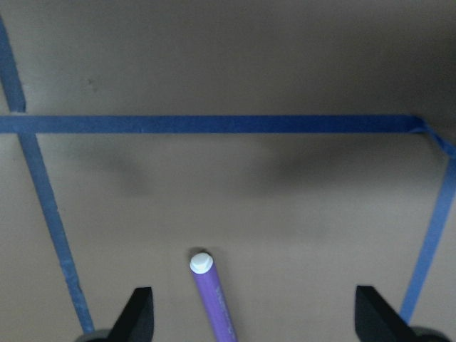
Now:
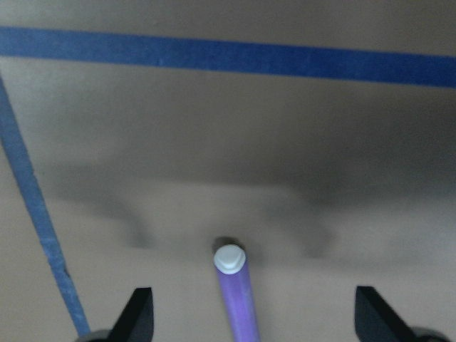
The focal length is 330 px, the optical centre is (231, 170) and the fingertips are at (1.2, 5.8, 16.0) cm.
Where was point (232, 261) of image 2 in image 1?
[202, 263]
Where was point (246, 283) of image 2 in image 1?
[216, 282]
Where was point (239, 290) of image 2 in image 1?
[211, 287]
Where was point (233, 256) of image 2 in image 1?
[203, 260]
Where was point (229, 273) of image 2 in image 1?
[201, 273]
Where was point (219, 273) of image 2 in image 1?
[195, 274]
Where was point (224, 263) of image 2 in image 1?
[197, 267]
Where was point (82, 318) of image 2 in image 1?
[91, 329]
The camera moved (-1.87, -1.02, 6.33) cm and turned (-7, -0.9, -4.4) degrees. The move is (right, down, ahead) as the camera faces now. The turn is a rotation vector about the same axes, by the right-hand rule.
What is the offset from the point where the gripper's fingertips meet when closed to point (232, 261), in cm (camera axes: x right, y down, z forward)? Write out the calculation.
Match in image 1: (202, 263)
Lens distortion: small
With the camera's turn undone = (202, 263) rotated by (7, 0.9, 4.4) degrees = (203, 218)
Shift in y = 218 - 261 = -43 px
Pixels from centre = 218 - 170 = 48 px
Depth = (focal length × move down - pixels from centre × move ahead) / shift = (330 × (-1.02) - 48 × 6.33) / (-43) = (-336.6 - 303.84) / (-43) = -640.44 / (-43) = 14.9 cm
Right of the camera = (x - centre x) × depth / focal length = (232 - 231) × 14.9 / 330 = 0.0 cm
Down from the camera = (y - centre y) × depth / focal length = (261 - 170) × 14.9 / 330 = 4.1 cm
Offset = (right, down, depth) - fingertips = (0.0, 4.1, 14.9) - (1.2, 5.8, 16.0) = (-1.2, -1.7, -1.1) cm
Would the fingertips close on that exact spot? no
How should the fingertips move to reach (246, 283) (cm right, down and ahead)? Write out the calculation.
Match in image 1: (216, 282)
Lens distortion: small
With the camera's turn undone = (216, 282) rotated by (7, 0.9, 4.4) degrees = (215, 237)
Shift in y = 237 - 283 = -46 px
Pixels from centre = 237 - 170 = 67 px
Depth = (focal length × move down - pixels from centre × move ahead) / shift = (330 × (-1.02) - 67 × 6.33) / (-46) = (-336.6 - 424.11) / (-46) = -760.71 / (-46) = 16.5 cm
Right of the camera = (x - centre x) × depth / focal length = (246 - 231) × 16.5 / 330 = 0.8 cm
Down from the camera = (y - centre y) × depth / focal length = (283 - 170) × 16.5 / 330 = 5.7 cm
Offset = (right, down, depth) - fingertips = (0.8, 5.7, 16.5) - (1.2, 5.8, 16.0) = (-0.4, -0.1, 0.5) cm
Would the fingertips close on that exact spot? yes
